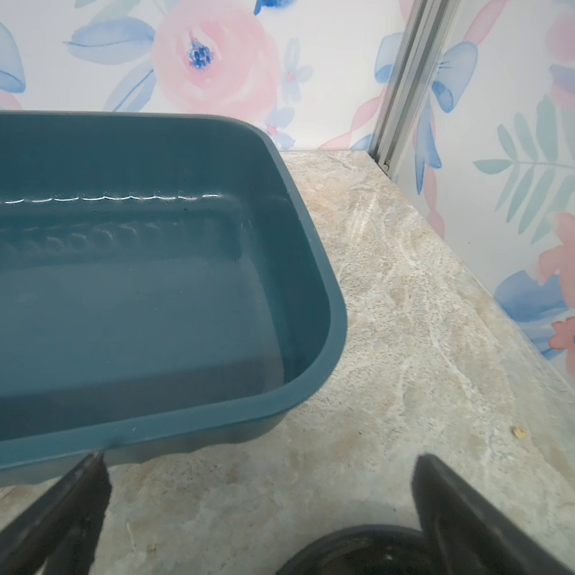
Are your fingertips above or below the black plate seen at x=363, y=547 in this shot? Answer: above
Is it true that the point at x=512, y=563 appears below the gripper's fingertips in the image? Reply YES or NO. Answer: YES
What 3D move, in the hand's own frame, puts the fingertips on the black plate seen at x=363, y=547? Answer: right by 41 millimeters / down by 66 millimeters / forward by 15 millimeters
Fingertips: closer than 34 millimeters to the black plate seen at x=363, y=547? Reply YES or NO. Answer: NO
